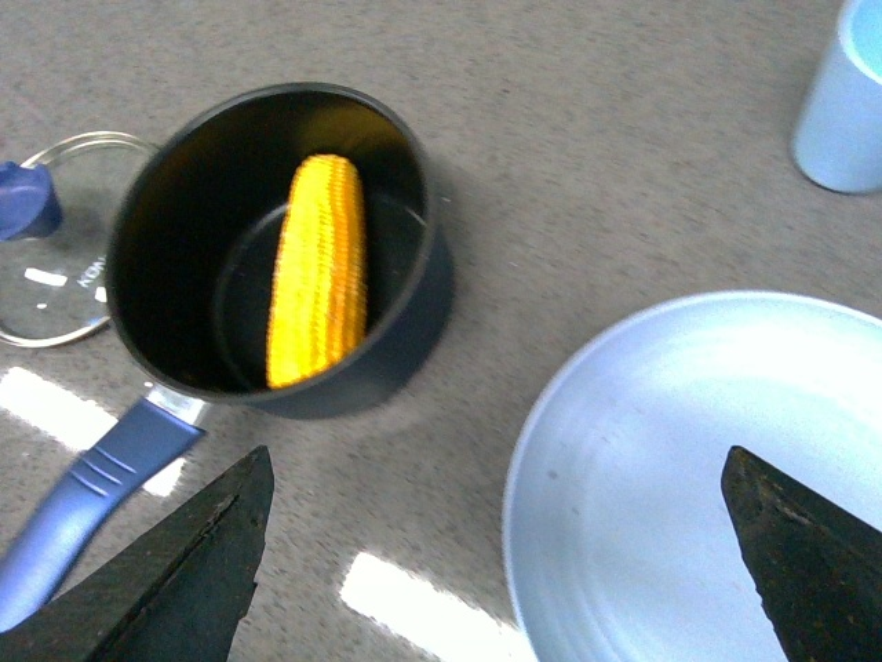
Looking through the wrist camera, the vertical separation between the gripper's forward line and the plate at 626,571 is 15 centimeters down.
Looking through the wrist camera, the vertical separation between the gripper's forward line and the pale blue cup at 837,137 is 2 centimeters up.
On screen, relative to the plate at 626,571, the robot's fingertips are higher.
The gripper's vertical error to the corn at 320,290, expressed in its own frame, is 5 centimeters down.
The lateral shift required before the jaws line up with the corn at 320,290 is 7 centimeters to the left.
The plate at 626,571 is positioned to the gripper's right.
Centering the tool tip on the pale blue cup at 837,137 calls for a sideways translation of 19 centimeters to the right.
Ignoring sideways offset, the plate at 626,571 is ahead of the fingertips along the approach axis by 9 centimeters.
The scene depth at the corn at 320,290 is 29 centimeters.
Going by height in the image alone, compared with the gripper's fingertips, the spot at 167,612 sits lower.
